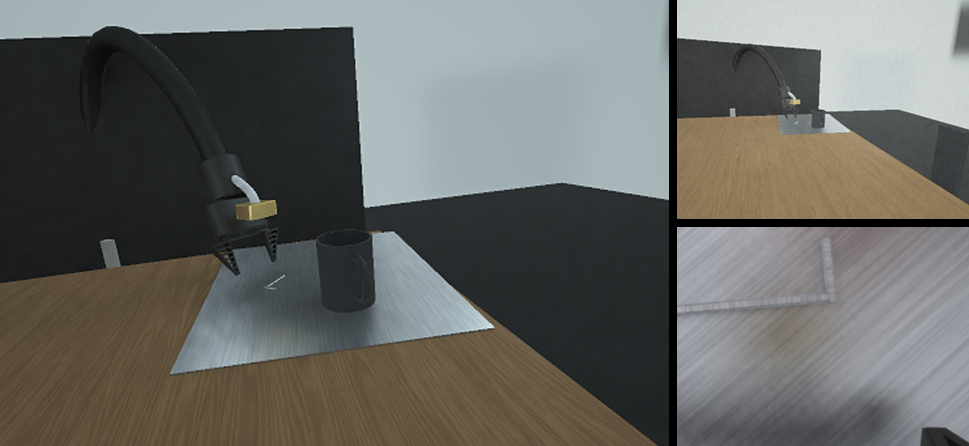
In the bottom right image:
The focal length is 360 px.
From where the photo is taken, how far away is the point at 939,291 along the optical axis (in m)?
0.116

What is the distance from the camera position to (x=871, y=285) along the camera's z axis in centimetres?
11.3

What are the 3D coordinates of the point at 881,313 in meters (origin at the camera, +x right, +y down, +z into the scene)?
(0.018, -0.007, 0.114)

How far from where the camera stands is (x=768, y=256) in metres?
0.110

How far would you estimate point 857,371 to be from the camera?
0.370 feet

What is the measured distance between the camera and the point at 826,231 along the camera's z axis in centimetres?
11.2

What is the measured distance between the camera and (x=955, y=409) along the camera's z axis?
116 mm

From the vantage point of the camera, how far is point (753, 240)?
110 mm

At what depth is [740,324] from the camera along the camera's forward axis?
109 millimetres

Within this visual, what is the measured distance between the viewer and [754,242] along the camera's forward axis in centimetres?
11.0

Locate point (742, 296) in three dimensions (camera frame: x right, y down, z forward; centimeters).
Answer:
(-2.5, -1.2, 10.9)
